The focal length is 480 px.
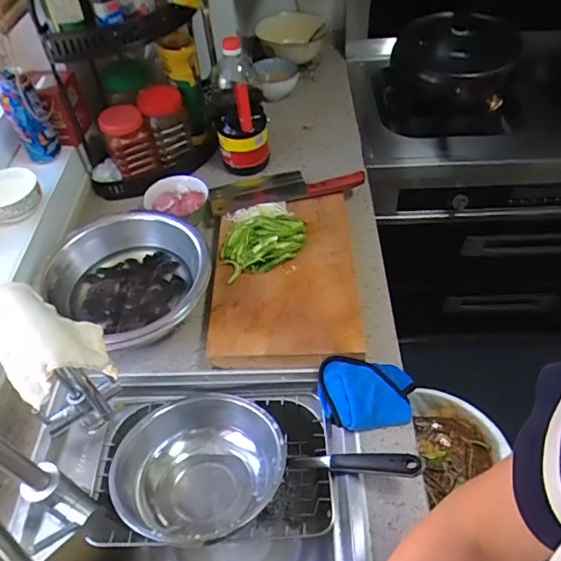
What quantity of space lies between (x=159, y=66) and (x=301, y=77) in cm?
41.2

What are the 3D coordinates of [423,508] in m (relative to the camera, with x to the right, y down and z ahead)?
(0.182, 0.291, 0.615)

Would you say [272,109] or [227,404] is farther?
[272,109]

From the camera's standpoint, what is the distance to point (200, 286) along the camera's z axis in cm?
81.9

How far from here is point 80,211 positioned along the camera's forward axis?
0.99m

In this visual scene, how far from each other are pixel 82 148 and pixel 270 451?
26.98 inches

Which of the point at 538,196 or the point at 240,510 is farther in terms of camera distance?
the point at 538,196

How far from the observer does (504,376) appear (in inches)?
67.36

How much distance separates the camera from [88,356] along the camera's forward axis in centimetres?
45.1

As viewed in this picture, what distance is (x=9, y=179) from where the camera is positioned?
811 mm

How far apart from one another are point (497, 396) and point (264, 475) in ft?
4.48

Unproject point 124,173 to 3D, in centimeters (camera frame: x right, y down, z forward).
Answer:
(-32.1, -22.0, 99.2)

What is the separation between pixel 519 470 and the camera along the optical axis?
327 millimetres

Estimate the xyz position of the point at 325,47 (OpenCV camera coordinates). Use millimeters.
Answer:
(115, -599, 1240)

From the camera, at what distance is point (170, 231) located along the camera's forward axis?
85.8 centimetres

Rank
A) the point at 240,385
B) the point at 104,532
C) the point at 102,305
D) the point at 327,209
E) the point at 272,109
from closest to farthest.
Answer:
the point at 104,532
the point at 240,385
the point at 102,305
the point at 327,209
the point at 272,109

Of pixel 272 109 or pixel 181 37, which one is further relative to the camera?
pixel 272 109

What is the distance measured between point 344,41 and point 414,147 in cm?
44.4

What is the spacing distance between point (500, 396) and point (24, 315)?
1.73 meters

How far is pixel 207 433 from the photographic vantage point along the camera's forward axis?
2.343ft

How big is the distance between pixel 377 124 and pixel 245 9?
44.2 cm

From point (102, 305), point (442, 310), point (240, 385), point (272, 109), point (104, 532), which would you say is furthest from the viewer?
point (442, 310)

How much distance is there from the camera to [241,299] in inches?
31.22
